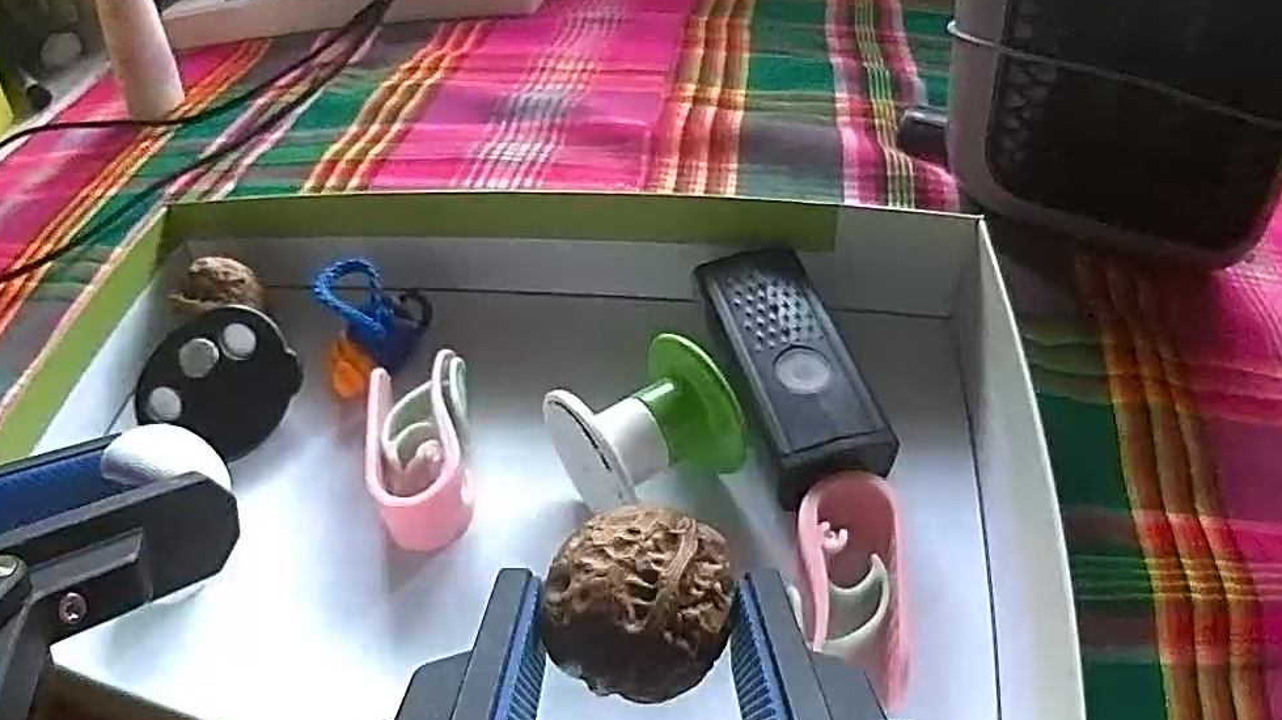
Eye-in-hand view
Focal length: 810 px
> To get the grey heater over to the brown walnut, would it have to go right or left in the image?
left
> For a robot that picked up the grey heater, which way would it carry it to reach the pink clip, left or right in the frame?
left
> Locate the black remote first; is the grey heater on its left or right side in the image?
right
